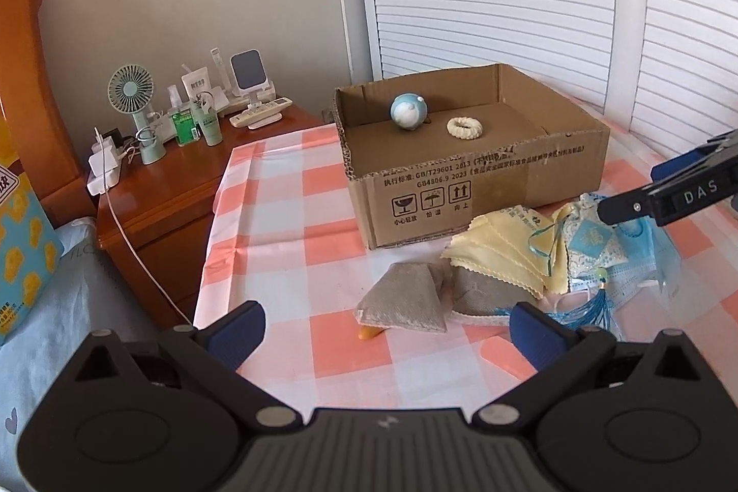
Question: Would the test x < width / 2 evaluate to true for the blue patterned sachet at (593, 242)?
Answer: No

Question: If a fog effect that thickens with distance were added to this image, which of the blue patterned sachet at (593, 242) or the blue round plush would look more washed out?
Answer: The blue round plush

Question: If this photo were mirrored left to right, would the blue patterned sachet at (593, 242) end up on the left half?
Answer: Yes

